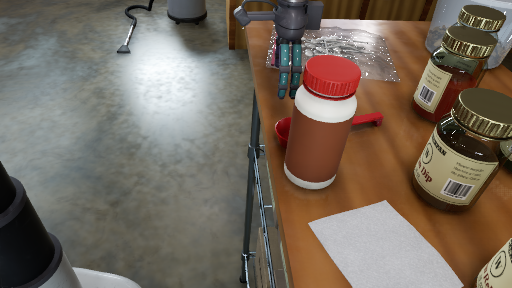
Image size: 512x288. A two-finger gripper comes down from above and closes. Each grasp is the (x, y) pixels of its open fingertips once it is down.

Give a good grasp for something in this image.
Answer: [[287, 88], [366, 105]]

